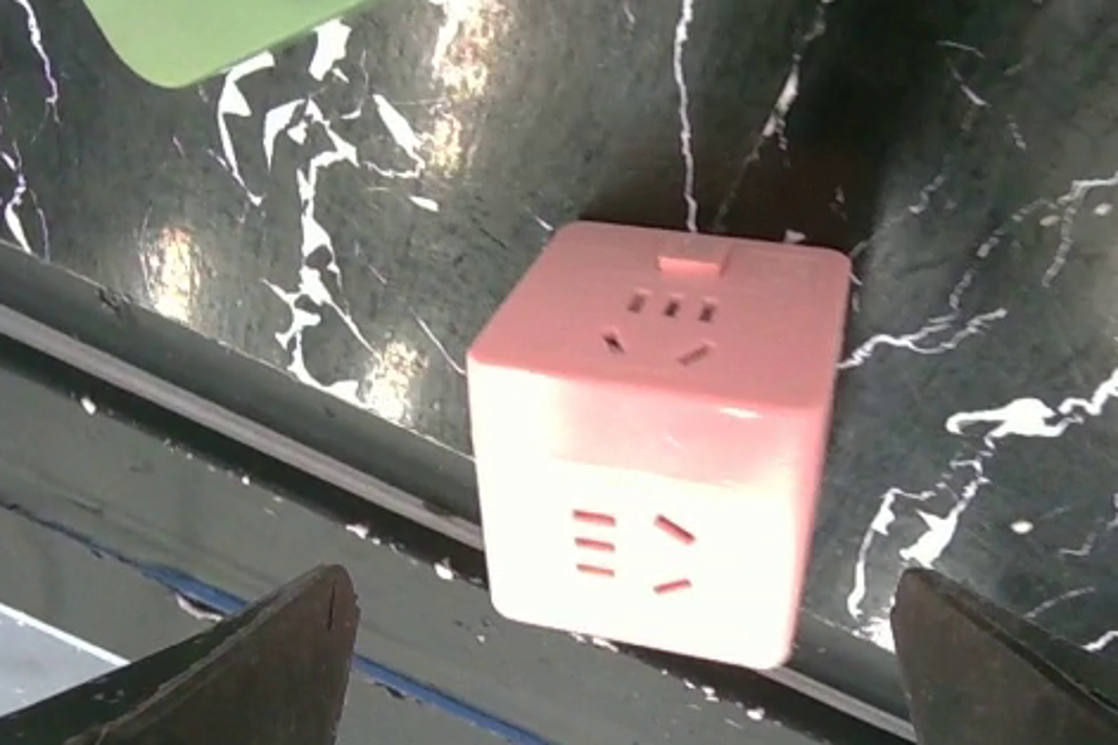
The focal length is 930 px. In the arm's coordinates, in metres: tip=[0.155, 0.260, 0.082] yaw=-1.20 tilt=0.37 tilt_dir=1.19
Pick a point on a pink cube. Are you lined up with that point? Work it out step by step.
Pink cube: pixel (653, 373)
Going straight down, the gripper lands at: (644, 535)
Error right in the picture ≈ 0.001 m
Error up in the picture ≈ 0.030 m
Picture right, in the arm's axes = (cos(yaw), sin(yaw)) = (cos(-1.20), sin(-1.20)) = (0.362, -0.932)
Picture up, in the arm's axes = (-sin(yaw), cos(yaw)) = (0.932, 0.362)
Move = error right × picture right + error up × picture up = 0.001 × (0.362, -0.932) + 0.030 × (0.932, 0.362) = (0.028, 0.010) m
Goal = tip + move = (0.155, 0.260) + (0.028, 0.010) = (0.183, 0.270) m
Distance to move = √(0.028² + 0.010²) = 0.030 m
Lined up (within 0.02 m)? 0.030 ≥ 0.02, so no
